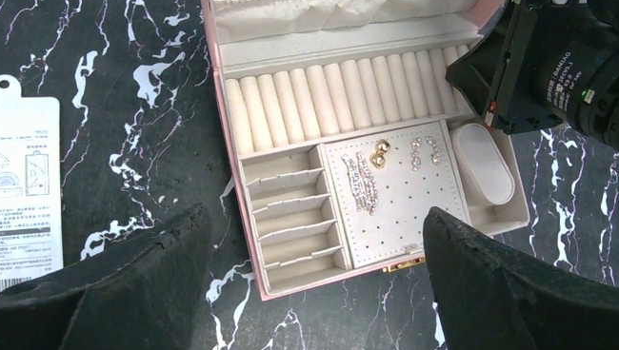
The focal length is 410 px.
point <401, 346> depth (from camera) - 0.390 m
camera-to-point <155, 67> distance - 0.371 m
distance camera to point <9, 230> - 0.331 m
